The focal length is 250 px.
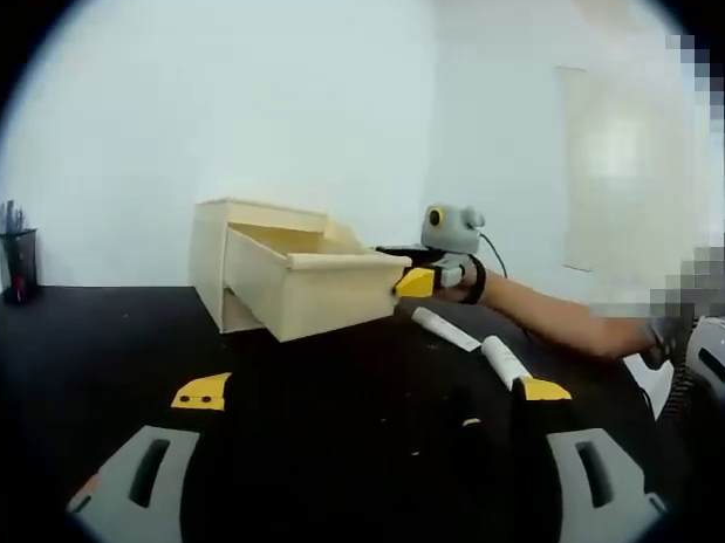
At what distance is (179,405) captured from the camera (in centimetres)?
6.6

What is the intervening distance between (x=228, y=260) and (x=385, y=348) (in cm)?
20.3

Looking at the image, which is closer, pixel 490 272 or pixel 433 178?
pixel 490 272

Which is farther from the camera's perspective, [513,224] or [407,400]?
[513,224]

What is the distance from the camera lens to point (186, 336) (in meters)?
0.211

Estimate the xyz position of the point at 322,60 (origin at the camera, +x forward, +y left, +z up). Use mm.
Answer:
(432, 101, 510)

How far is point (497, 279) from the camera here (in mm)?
330

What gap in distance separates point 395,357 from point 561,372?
0.765 ft

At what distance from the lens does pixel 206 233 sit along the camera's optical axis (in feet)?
0.928

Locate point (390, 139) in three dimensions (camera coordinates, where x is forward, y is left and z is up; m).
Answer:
(0.675, -0.083, 0.399)

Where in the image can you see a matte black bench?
[95,363]

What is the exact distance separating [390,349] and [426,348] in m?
0.051

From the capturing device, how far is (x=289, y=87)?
405 mm

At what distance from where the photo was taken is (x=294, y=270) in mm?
151

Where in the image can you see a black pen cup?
(18, 263)

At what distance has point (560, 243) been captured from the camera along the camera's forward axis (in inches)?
21.88

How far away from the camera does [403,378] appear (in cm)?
22.1

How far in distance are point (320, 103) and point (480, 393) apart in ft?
2.012
